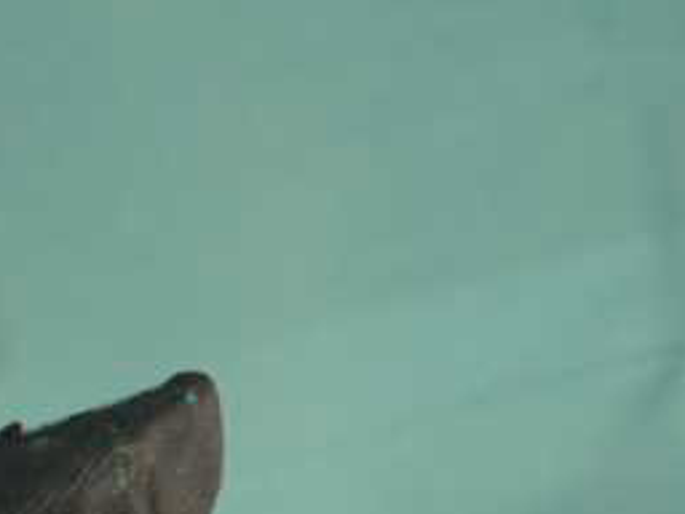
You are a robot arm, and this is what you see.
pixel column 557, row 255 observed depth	45 cm
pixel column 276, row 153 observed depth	43 cm
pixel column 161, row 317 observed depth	44 cm
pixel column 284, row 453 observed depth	46 cm
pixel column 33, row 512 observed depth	12 cm
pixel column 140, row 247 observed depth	43 cm
